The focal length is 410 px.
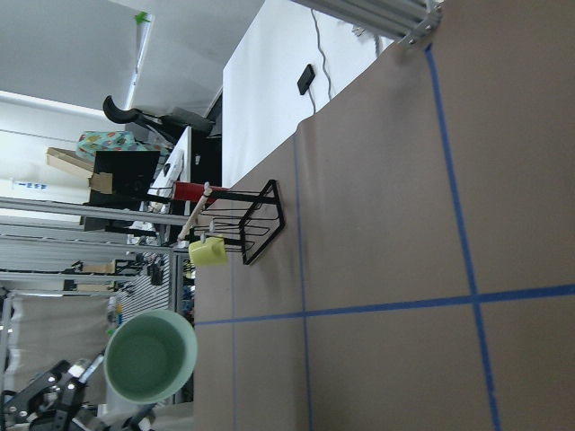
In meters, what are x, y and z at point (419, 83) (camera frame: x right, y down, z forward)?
(0.188, -0.187, 0.593)

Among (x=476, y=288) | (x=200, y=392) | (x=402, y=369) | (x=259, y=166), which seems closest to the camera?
(x=476, y=288)

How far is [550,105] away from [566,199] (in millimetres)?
100

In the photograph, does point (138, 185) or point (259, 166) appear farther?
point (138, 185)

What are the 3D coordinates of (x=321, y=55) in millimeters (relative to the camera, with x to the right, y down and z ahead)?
(87, -411, 1071)

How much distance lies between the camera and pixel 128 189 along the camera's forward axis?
2.342 metres

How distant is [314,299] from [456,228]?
354 mm

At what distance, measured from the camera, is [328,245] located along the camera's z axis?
0.763 m

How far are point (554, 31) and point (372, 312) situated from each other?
42.7 cm

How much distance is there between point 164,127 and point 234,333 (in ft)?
6.303

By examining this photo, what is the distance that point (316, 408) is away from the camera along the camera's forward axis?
75.3 cm

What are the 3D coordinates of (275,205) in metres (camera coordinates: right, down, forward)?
(-0.029, -0.021, 0.963)

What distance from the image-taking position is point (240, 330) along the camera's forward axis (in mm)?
1104

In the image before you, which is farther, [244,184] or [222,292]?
[222,292]

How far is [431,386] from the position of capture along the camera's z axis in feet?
1.722

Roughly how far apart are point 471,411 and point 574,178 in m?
0.278

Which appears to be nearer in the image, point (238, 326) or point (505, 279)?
point (505, 279)

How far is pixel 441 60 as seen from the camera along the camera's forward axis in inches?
22.03

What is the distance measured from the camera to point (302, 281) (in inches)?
32.92

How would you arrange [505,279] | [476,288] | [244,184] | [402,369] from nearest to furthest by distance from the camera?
[505,279]
[476,288]
[402,369]
[244,184]

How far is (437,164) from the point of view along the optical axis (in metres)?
0.549

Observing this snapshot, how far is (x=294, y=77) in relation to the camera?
1196 mm

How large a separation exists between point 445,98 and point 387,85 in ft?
0.415
